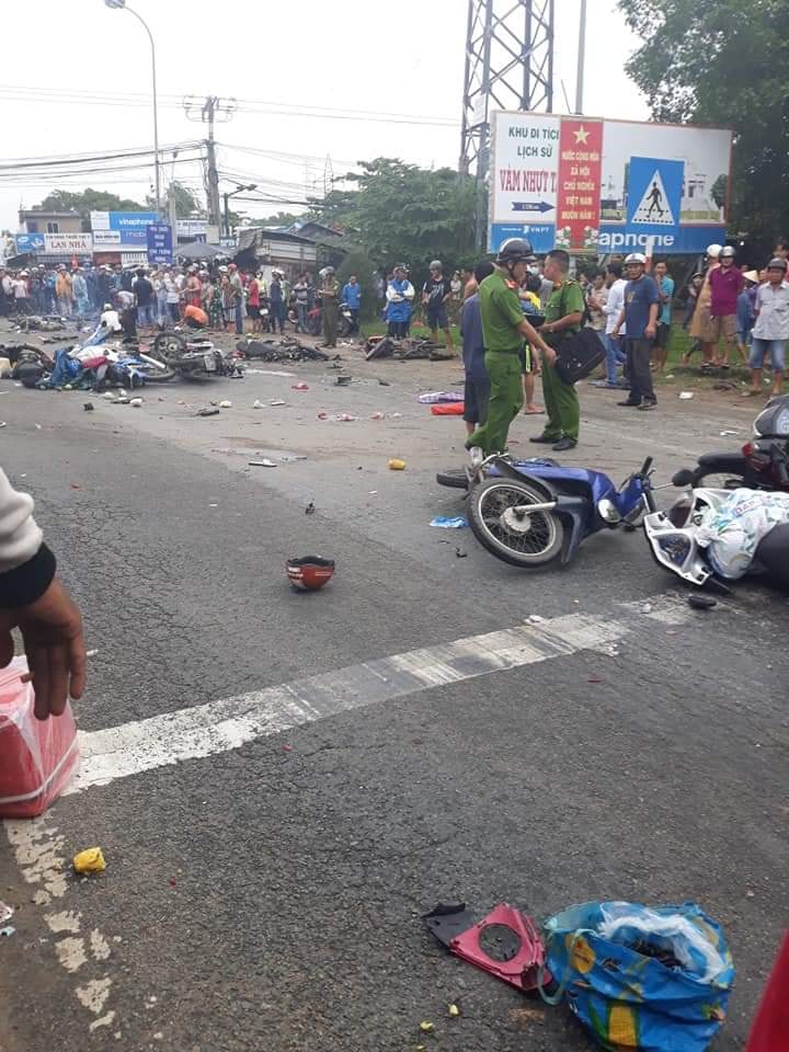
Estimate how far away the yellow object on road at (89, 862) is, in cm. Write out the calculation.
Edges: (72, 861), (106, 861)
Physical size ≈ 10.4 cm
Size in the image = 106 - 72 = 34 px
Focal length ≈ 900 px
Depth = focal length × physical size / size in the image = 900 × 10.4 / 34 = 275.3 cm
